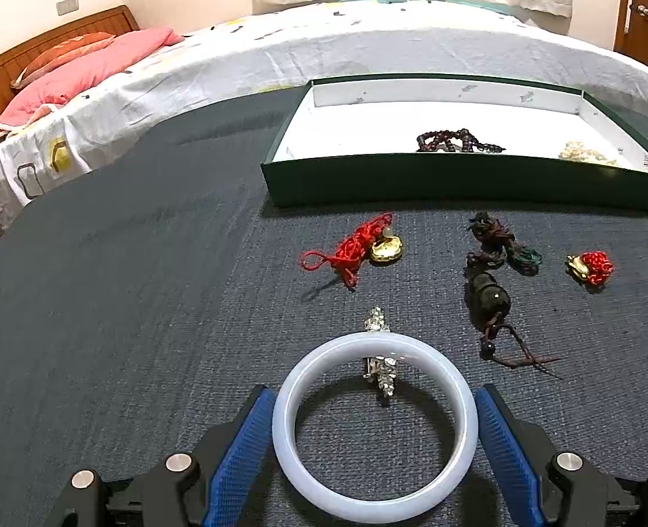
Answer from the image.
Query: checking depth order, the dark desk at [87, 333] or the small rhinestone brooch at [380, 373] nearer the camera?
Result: small rhinestone brooch
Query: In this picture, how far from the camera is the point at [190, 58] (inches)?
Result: 23.8
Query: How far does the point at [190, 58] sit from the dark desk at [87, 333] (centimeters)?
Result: 63.2
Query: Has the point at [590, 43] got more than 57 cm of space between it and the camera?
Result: yes
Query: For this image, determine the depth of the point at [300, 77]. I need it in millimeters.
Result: 530
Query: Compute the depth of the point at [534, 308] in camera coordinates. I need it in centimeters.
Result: 15.3
